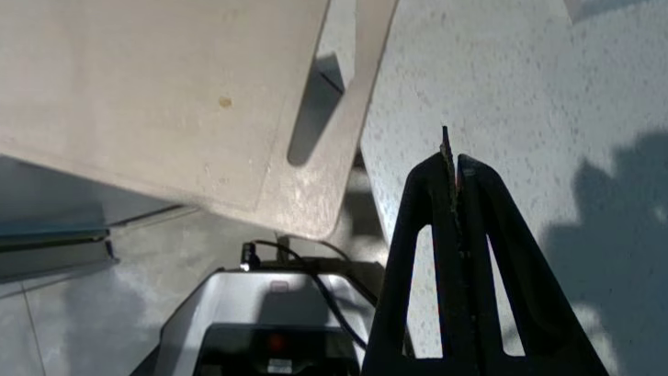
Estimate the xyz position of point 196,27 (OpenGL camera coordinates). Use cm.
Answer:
(-10.3, 12.2, -45.9)

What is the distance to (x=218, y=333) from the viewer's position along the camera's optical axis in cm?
113.8

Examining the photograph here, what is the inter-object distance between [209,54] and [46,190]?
0.421m

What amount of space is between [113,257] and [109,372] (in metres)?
0.271

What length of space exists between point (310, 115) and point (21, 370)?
1.365m

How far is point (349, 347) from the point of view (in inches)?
42.45

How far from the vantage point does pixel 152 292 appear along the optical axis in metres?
1.441

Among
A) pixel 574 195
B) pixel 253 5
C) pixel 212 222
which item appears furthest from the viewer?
pixel 212 222

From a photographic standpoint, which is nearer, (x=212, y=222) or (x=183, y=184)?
(x=183, y=184)

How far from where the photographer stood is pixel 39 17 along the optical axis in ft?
1.576

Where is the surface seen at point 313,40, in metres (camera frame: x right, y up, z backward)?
(-0.014, 0.109, -0.443)

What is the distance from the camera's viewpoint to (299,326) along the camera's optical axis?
1.104m

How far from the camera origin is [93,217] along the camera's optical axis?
3.834ft

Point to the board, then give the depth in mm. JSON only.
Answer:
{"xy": [130, 38], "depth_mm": 468}

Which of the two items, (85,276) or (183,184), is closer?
(183,184)

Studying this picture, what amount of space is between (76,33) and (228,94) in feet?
0.426

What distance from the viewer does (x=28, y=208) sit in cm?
88.2

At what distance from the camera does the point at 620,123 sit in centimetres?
40.2
